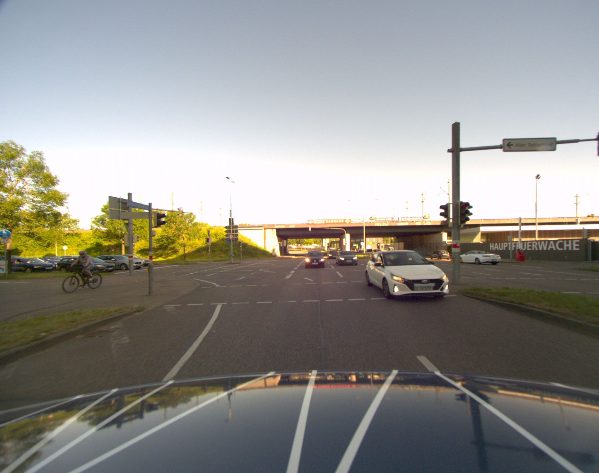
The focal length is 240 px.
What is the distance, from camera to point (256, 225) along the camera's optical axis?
53418 millimetres

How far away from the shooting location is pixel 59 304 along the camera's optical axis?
822 centimetres

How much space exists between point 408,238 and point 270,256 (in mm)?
39564

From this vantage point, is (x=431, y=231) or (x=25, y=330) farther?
(x=431, y=231)

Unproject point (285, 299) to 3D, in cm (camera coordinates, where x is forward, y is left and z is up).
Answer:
(826, 47, -220)

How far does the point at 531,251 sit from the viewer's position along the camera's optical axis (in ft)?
90.7

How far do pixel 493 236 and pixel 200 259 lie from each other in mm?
52186

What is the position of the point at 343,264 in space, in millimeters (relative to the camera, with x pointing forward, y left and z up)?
(23118, -4425, -2803)

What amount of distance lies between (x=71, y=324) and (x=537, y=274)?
20690 mm

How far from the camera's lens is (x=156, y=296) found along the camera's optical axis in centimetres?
989

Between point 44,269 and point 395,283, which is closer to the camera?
point 395,283

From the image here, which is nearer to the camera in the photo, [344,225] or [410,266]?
[410,266]

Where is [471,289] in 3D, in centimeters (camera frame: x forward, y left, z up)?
(797, -612, -188)

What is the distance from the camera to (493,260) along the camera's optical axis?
2091cm

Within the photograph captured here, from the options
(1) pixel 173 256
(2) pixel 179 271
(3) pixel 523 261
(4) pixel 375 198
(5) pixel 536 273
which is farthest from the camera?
(1) pixel 173 256

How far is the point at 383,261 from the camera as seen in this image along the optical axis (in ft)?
30.5

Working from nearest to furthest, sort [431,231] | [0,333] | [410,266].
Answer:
[0,333]
[410,266]
[431,231]

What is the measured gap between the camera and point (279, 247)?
55264 mm

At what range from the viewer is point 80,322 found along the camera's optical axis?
5.81 metres

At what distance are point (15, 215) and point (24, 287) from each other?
10305mm

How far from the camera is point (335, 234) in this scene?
61904 mm

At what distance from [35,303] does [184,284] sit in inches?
224

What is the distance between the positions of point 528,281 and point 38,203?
115 feet
